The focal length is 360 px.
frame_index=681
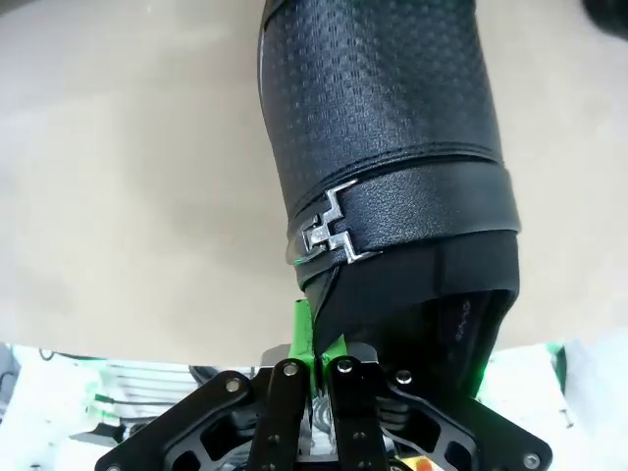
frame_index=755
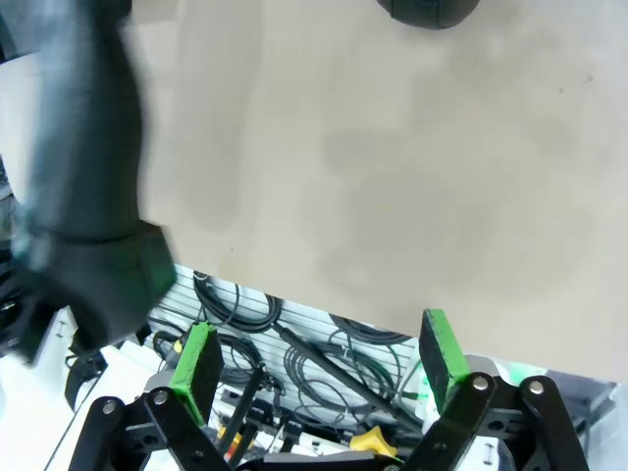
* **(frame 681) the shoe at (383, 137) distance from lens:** 10.3 cm
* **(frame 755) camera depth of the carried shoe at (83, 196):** 14.1 cm
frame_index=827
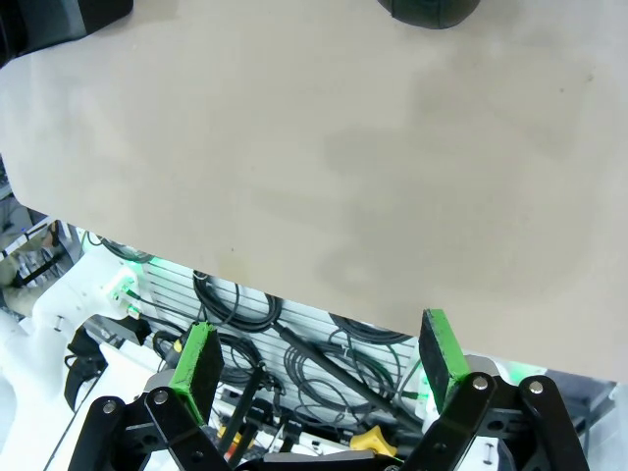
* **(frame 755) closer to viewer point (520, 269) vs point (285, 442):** Point (520, 269)
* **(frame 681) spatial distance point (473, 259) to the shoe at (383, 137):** 4.5 cm
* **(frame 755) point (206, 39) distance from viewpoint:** 26.6 cm
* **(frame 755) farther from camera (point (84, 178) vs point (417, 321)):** Point (417, 321)
